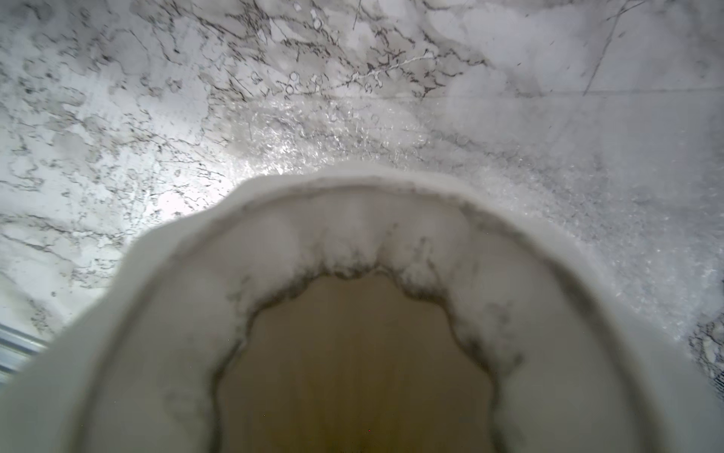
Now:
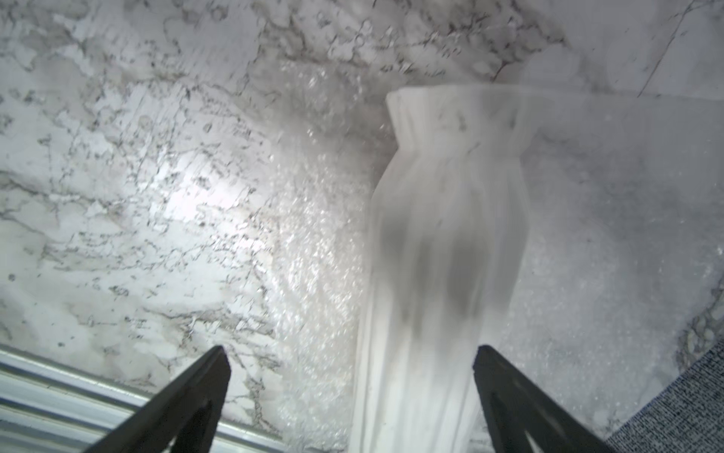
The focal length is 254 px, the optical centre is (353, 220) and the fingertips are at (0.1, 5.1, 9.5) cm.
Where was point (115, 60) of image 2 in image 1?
[106, 131]
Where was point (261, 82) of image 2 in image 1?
[214, 133]
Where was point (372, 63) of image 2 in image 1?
[303, 106]
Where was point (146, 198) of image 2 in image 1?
[139, 230]
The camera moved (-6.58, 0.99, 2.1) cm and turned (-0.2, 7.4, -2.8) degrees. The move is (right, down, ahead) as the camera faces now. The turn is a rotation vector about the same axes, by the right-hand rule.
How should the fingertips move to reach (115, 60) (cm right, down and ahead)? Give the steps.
In image 1: (106, 131)
Lens distortion: small
Corrected for the turn = (106, 131) rotated by (0.2, -7.4, 2.8) degrees = (38, 102)
Disparity in x = 38 − 115 = -77 px
Pixels from centre = 38 − 353 = -315 px
Depth = (focal length × move right − pixels from centre × move ahead) ÷ disparity = (254 × (-6.58) − (-315) × 2.1) ÷ (-77) = (-1671.32 − (-661.5)) ÷ (-77) = -1009.82 ÷ (-77) = 13.1 cm
Right of the camera ≈ -12.3 cm
Down from the camera ≈ -7.7 cm
Offset = (right, down, depth) − fingertips = (-12.3, -7.7, 13.1) − (0.1, 5.1, 9.5) = (-12.4, -12.8, 3.6) cm
If I closed now, would that point be between the fingertips? no
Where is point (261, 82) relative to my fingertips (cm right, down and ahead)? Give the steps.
In image 1: (214, 133)
Lens distortion: small
Corrected for the turn = (214, 133) rotated by (0.2, -7.4, 2.8) degrees = (173, 117)
Disparity in x = 173 − 261 = -88 px
Pixels from centre = 173 − 353 = -180 px
Depth = (focal length × move right − pixels from centre × move ahead) ÷ disparity = (254 × (-6.58) − (-180) × 2.1) ÷ (-88) = (-1671.32 − (-378)) ÷ (-88) = -1293.32 ÷ (-88) = 14.7 cm
Right of the camera ≈ -5.3 cm
Down from the camera ≈ -7.4 cm
Offset = (right, down, depth) − fingertips = (-5.3, -7.4, 14.7) − (0.1, 5.1, 9.5) = (-5.4, -12.5, 5.2) cm
If I closed now, would that point be between the fingertips? no
